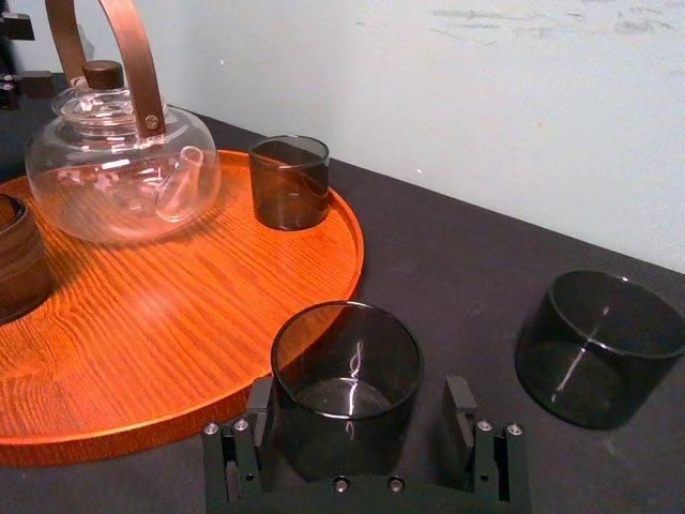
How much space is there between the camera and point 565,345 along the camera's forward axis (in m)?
0.209

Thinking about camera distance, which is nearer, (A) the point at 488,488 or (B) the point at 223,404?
(A) the point at 488,488

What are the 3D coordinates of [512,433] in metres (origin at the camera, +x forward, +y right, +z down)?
(0.147, 0.059, 0.060)

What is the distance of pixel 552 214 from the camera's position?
400mm

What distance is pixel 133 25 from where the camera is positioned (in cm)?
25.9

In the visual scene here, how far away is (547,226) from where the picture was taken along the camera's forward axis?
1.340ft

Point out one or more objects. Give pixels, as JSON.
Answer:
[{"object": "dark smoked glass", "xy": [345, 369]}]

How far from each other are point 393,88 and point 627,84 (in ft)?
0.675

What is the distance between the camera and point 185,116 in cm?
35.2

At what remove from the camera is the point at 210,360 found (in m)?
0.245

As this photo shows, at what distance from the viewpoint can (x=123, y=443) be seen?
0.192 m

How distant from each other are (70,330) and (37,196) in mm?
119

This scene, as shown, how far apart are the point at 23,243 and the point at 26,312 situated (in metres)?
0.047

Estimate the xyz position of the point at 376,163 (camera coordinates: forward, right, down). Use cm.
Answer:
(48.7, 3.6, -11.6)

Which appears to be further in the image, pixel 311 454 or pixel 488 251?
pixel 488 251

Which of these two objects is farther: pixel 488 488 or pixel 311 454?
pixel 311 454

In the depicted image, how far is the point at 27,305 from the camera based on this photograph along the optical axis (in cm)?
26.4

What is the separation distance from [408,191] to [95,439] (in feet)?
1.154
